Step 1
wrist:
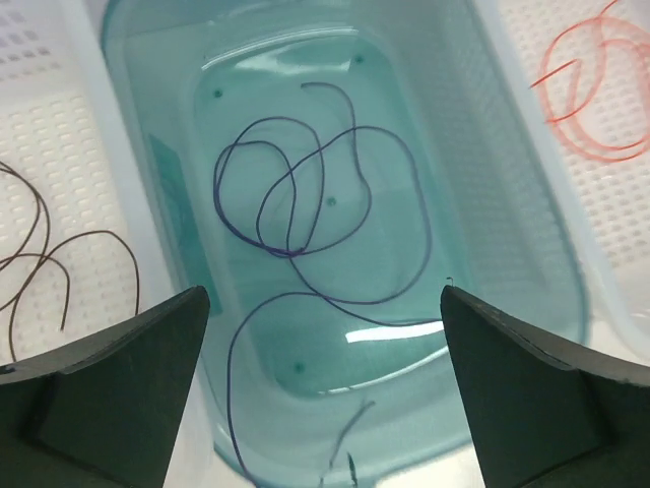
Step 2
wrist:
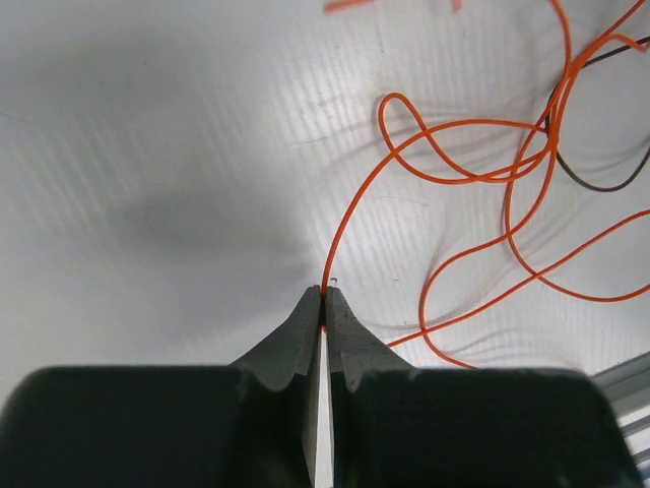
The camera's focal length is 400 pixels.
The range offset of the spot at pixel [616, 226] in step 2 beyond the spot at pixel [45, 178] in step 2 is 6.0 cm.
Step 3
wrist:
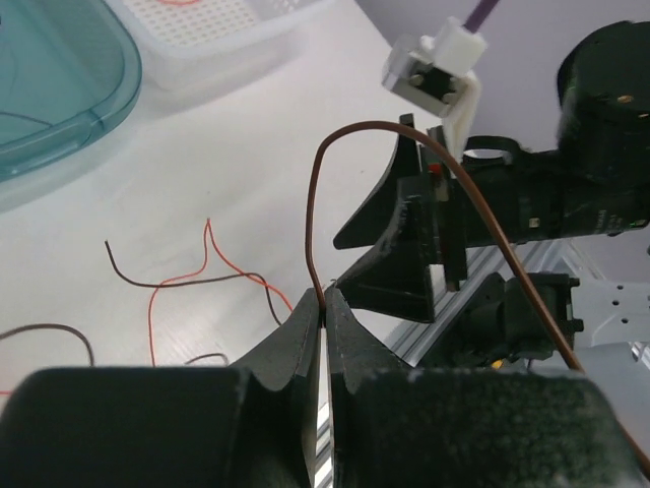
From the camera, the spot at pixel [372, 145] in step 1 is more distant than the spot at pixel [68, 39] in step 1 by 10.1 cm.
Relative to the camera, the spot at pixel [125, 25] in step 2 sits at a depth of 12.4 cm.
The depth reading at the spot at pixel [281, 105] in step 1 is 33.5 cm.
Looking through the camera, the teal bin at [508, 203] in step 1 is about 33.5 cm away.
